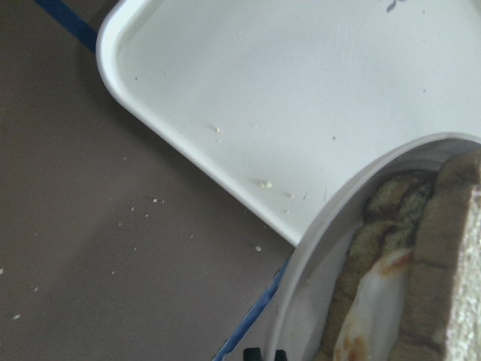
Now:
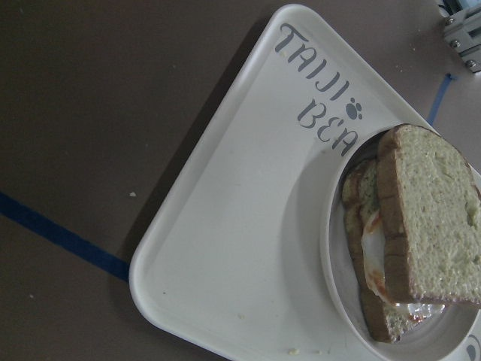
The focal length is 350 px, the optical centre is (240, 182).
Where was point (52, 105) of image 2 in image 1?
out of view
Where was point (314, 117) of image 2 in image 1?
out of view
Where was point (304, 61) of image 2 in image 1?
out of view
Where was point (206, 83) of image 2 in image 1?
out of view
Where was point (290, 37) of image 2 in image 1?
out of view
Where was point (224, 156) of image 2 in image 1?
out of view
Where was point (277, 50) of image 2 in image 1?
out of view
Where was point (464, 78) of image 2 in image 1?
out of view
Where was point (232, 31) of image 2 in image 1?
out of view
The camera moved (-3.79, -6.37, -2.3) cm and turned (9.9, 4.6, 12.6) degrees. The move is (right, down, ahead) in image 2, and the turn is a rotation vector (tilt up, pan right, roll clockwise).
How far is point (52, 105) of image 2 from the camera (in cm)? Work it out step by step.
In image 1: out of view, so can't triangulate
Depth by eye: about 20.3 cm
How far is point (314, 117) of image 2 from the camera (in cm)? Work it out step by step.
In image 1: out of view, so can't triangulate
Depth by eye: about 29.1 cm
